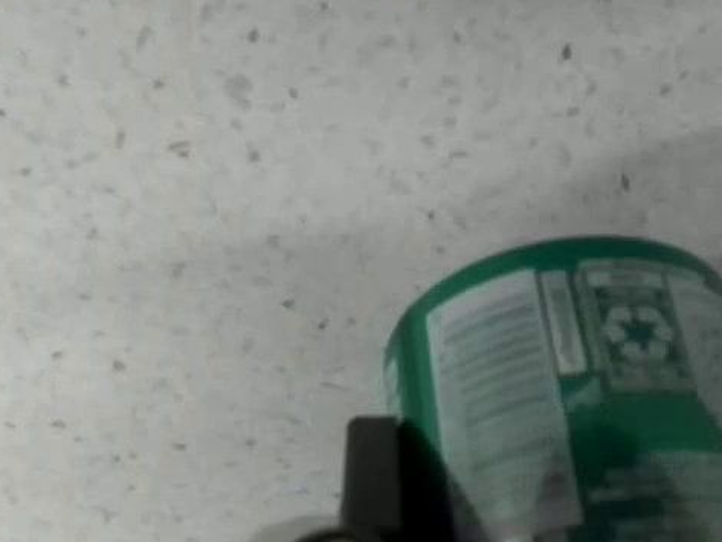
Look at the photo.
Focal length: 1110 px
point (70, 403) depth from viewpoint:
0.223 metres
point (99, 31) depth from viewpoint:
0.175 metres
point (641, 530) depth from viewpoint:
0.129 metres
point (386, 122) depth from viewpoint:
0.188 metres
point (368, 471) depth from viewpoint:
0.144 metres
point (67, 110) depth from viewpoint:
0.182 metres
